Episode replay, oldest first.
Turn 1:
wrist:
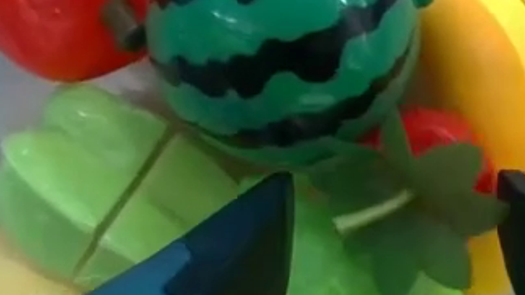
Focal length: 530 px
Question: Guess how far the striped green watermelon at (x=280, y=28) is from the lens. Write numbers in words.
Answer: ninety-eight millimetres

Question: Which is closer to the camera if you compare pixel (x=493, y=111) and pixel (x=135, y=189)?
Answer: pixel (x=493, y=111)

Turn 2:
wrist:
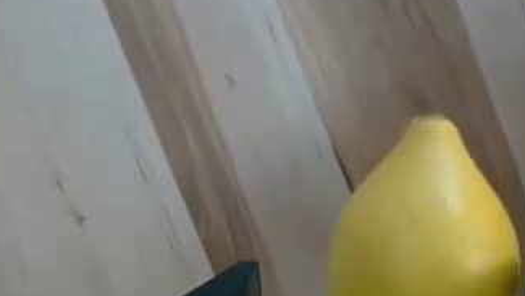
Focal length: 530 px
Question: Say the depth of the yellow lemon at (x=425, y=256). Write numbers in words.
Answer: one hundred one millimetres

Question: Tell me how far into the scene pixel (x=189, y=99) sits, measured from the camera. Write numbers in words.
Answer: one hundred fifty-one millimetres

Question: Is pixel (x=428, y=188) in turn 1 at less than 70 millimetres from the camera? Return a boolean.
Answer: false

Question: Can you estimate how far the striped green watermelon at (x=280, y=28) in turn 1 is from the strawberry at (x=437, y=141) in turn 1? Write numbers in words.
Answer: forty-three millimetres

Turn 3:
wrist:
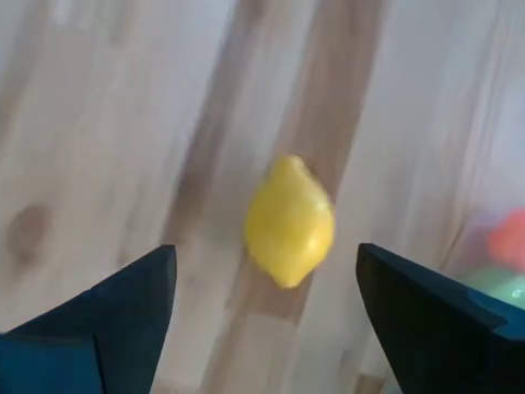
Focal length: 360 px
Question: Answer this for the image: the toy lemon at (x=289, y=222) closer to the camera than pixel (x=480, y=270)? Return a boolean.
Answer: true

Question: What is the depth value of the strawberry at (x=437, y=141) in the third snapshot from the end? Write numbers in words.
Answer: one hundred twelve millimetres

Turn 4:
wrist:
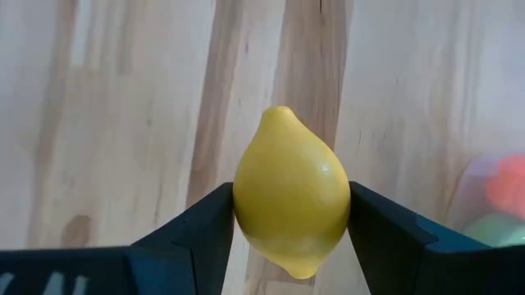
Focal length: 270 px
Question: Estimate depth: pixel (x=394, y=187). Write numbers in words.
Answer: one hundred sixty-eight millimetres

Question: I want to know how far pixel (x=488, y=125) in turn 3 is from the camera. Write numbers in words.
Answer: two hundred thirty-eight millimetres

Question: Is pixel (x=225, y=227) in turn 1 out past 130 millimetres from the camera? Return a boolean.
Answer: false

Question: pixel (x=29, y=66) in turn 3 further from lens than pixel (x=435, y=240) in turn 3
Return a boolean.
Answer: false

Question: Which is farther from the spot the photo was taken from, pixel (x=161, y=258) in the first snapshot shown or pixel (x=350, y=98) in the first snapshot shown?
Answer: pixel (x=350, y=98) in the first snapshot shown

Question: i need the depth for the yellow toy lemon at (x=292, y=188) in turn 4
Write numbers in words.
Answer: eighty-six millimetres

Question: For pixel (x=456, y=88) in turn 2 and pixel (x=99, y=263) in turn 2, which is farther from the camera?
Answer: pixel (x=99, y=263) in turn 2

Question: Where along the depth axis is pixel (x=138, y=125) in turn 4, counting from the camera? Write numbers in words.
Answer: one hundred sixty-seven millimetres

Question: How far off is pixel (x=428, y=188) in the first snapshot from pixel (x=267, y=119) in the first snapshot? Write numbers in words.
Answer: thirty-six millimetres

